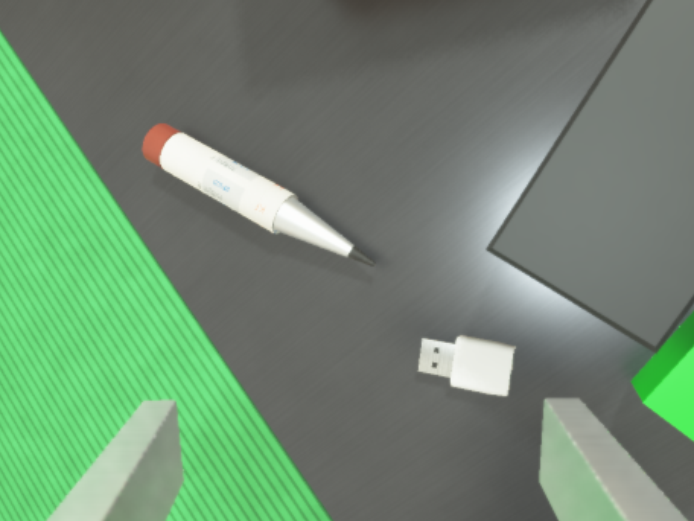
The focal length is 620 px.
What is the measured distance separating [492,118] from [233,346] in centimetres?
13.2

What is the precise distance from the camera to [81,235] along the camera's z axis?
1.356 meters

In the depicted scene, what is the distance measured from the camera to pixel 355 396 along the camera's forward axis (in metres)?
0.234

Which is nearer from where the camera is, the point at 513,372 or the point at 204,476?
the point at 513,372

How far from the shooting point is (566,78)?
20.9cm

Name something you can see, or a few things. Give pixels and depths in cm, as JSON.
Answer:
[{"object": "block", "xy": [668, 157], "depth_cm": 14.6}, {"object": "marker", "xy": [242, 191], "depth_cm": 22.9}, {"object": "USB stick", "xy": [469, 363], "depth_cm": 21.2}]

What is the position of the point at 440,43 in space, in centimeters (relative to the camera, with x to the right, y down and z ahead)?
(3.3, -7.7, 22.2)

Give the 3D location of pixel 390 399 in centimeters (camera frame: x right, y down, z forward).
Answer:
(1.6, 5.2, 23.0)

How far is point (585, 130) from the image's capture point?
0.498ft

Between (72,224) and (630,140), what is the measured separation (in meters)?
1.394

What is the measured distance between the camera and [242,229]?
248mm

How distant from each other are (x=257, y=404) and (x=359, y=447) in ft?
0.146

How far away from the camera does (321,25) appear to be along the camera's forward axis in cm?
23.6

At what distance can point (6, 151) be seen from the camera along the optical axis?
4.657 feet

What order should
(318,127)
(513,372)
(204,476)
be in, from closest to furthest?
1. (513,372)
2. (318,127)
3. (204,476)

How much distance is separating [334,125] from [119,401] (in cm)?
125.3

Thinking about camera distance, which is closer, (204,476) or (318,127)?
(318,127)

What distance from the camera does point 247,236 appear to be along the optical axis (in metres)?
0.247
